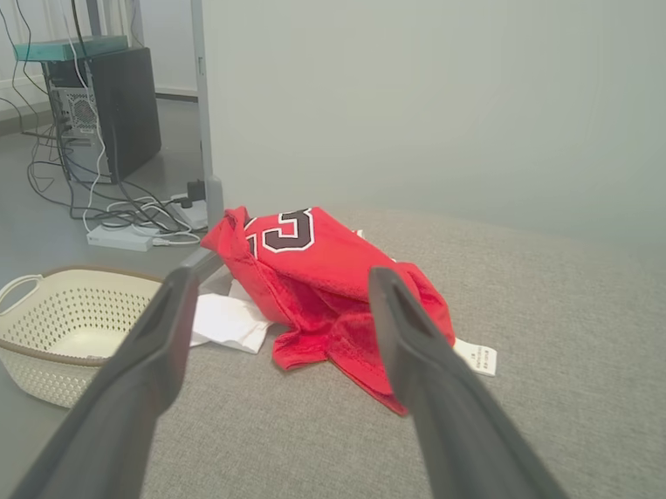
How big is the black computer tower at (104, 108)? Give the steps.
Real span ≈ 44.1 cm
Edge pixels: (95, 56), (117, 180)
Span in the image = √((117 − 95)² + (180 − 56)²) = 126 px
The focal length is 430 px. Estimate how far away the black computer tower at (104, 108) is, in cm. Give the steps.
Depth = focal length × real span ÷ span in the image = 430 × 44.1 ÷ 126 = 150.5 cm
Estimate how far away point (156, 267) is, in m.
1.09
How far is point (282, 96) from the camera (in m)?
0.84
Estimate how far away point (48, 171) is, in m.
1.74
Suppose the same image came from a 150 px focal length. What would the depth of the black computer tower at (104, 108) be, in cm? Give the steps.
Depth = focal length × real span ÷ span in the image = 150 × 44.1 ÷ 126 = 52.5 cm
